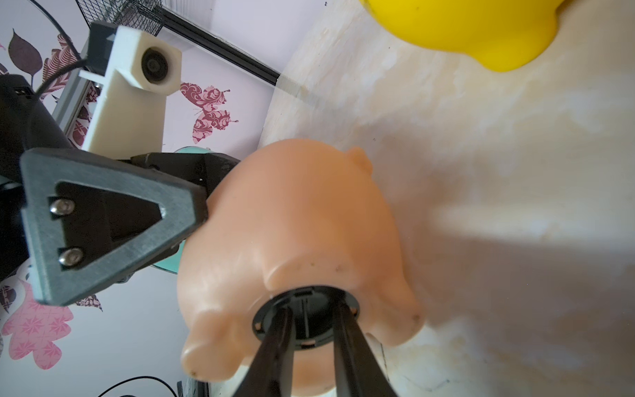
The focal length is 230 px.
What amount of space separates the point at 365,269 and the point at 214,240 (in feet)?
0.20

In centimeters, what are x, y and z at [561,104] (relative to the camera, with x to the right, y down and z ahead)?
(9.2, -3.3, 8.8)

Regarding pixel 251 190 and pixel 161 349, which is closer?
pixel 251 190

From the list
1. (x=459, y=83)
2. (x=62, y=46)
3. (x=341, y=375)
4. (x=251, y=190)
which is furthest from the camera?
(x=62, y=46)

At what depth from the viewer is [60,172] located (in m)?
0.10

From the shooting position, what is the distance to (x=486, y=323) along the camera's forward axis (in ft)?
0.31

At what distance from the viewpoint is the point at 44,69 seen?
1.681ft

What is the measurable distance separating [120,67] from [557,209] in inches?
8.69

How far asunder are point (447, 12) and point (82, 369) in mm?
893

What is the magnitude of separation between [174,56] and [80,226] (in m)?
0.12

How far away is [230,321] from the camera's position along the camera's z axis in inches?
3.59

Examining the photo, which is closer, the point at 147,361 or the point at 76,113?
the point at 76,113

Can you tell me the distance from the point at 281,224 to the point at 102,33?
0.560ft

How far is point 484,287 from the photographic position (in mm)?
98

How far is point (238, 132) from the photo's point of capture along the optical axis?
0.72 meters

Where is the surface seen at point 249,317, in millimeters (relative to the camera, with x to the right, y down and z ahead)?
(-26, 43, 92)

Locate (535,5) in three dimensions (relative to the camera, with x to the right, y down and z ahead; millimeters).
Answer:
(79, -65, 83)

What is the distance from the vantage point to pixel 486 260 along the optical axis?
3.92 inches

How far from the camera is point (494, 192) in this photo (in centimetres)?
10.2

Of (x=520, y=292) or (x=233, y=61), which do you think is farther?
(x=233, y=61)

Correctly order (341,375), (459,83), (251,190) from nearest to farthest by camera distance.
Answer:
1. (341,375)
2. (251,190)
3. (459,83)

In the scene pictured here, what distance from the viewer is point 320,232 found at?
8.3 centimetres

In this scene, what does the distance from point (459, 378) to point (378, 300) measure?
0.04 meters
